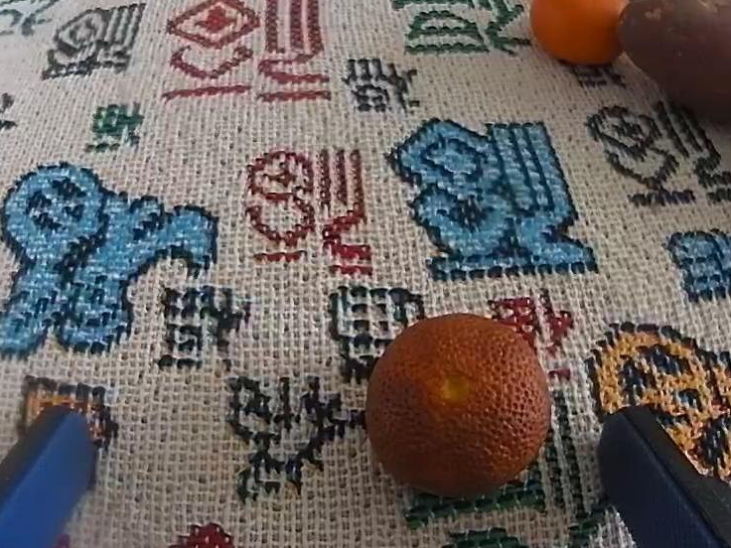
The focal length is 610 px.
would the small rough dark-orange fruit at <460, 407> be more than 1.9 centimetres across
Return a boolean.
true
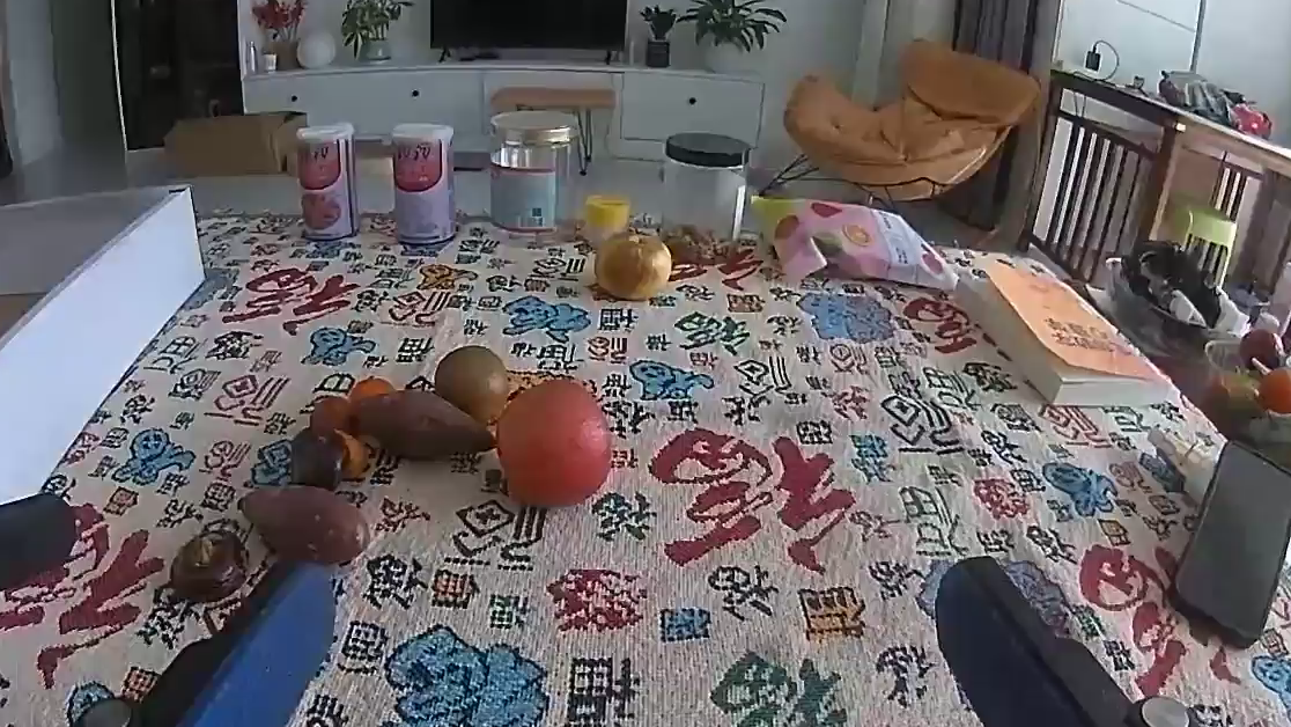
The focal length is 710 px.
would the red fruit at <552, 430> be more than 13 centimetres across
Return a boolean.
false
